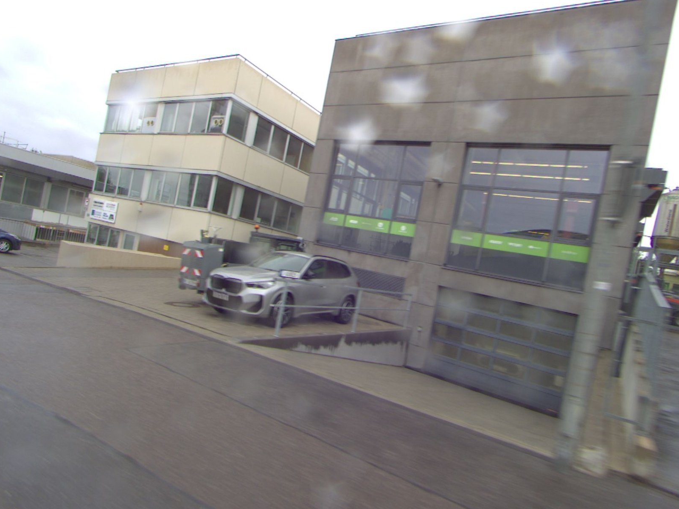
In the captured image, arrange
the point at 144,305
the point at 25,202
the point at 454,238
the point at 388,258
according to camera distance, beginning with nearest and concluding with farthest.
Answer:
the point at 144,305 < the point at 454,238 < the point at 388,258 < the point at 25,202

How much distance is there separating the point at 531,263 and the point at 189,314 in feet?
28.3

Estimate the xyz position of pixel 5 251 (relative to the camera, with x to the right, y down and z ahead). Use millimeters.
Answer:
(-14743, -124, 18901)

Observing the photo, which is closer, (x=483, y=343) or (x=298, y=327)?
(x=298, y=327)

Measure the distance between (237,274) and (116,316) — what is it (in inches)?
88.2

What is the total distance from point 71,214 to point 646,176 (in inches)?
1546

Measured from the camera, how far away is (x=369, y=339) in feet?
33.5

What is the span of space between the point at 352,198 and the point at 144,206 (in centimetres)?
1171

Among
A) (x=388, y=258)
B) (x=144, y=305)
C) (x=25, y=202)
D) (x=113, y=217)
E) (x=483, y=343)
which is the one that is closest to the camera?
(x=144, y=305)

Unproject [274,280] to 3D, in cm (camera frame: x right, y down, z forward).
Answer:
(-132, 51, 856)

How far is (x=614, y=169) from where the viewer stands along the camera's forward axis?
11.9ft

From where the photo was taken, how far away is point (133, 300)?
975cm

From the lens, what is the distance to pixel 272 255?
1037 cm

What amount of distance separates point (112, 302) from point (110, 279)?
4.28 meters

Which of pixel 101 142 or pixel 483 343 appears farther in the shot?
pixel 101 142

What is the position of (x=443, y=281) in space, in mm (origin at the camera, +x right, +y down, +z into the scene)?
(3032, 747, 12045)

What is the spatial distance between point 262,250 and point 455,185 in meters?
5.85

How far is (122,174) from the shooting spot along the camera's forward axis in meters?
24.6

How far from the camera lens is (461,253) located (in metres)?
12.1

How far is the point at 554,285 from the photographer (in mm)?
10662

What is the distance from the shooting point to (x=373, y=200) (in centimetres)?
1869

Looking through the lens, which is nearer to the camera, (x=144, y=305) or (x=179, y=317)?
(x=179, y=317)

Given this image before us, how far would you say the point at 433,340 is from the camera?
39.9 feet
